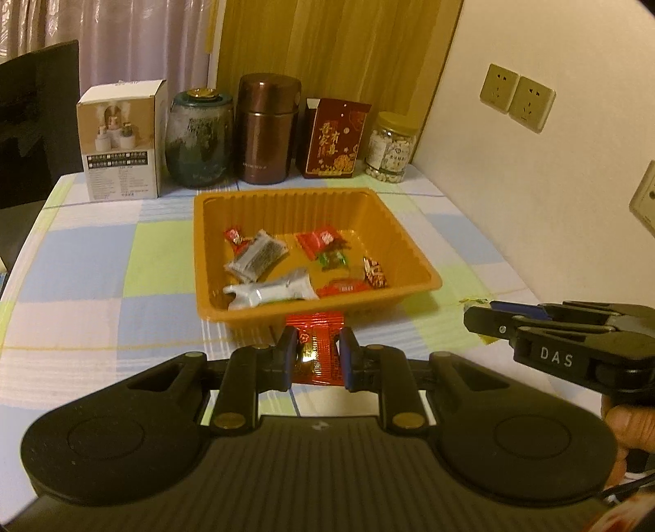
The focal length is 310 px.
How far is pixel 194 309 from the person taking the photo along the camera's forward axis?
32.7 centimetres

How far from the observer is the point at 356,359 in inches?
4.01

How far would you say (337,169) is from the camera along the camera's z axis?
1.948 ft

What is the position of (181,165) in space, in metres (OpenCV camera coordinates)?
(-0.232, -0.157, 0.460)

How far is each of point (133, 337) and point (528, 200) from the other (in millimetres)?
645

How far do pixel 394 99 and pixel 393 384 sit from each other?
68.9 cm

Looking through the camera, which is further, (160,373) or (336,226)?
(336,226)

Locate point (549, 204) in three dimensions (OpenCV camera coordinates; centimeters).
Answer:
(40.5, -9.5, 42.0)

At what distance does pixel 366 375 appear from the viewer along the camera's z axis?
9.6cm

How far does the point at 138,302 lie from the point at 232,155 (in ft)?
1.04

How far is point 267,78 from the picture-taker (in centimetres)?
44.9

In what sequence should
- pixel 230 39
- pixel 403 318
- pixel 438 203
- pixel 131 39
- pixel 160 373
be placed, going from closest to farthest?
pixel 160 373, pixel 403 318, pixel 230 39, pixel 438 203, pixel 131 39

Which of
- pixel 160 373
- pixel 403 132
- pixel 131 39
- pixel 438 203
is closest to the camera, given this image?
pixel 160 373

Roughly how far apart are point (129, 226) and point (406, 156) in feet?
1.80

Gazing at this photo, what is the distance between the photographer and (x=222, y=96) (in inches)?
17.54

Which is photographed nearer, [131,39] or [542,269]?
[542,269]

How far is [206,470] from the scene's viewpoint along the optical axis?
0.143 feet

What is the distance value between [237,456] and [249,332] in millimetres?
285

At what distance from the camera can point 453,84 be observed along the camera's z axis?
57.8 cm

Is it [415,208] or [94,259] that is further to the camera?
[415,208]

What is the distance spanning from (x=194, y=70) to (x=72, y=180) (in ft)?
2.94

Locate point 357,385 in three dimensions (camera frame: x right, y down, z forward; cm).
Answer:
(1.3, 4.3, 9.7)

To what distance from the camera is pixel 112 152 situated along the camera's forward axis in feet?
1.23
